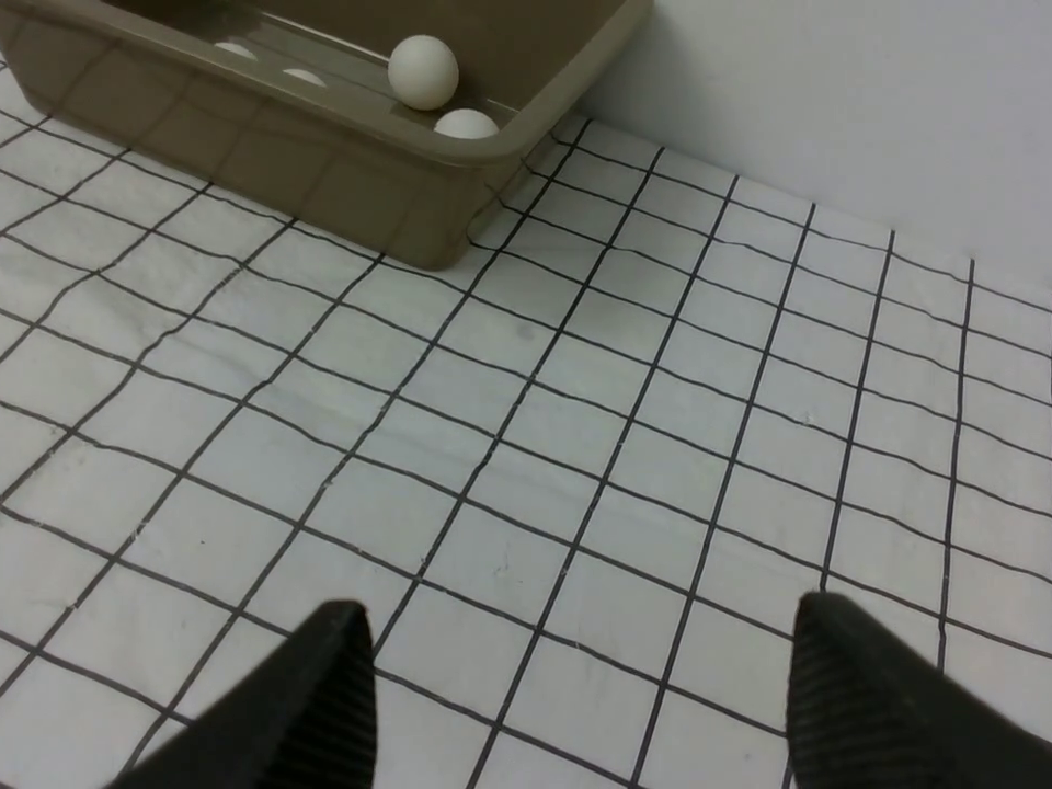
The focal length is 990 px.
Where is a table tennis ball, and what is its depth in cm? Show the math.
Location: (422, 72)
Opposite edges: (388, 72), (458, 72)
Size in pixels = 458 - 388 = 70 px
Actual size ≈ 4.0 cm
Depth = focal length * actual size / size in pixels = 990 * 4.0 / 70 = 56.6 cm
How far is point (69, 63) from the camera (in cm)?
46.2
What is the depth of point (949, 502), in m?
0.439
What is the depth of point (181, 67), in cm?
43.1
